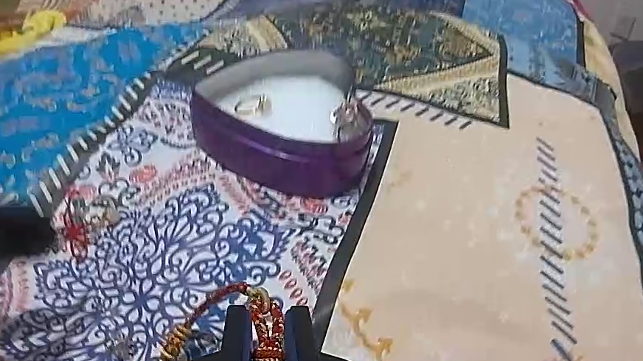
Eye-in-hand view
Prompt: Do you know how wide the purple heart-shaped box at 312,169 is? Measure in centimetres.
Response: 9.7 cm

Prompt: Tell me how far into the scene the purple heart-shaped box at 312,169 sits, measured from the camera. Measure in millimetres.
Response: 221 mm

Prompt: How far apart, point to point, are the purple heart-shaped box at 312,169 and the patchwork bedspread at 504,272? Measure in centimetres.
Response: 10.6 cm

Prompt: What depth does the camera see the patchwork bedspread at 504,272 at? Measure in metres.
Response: 0.189 m

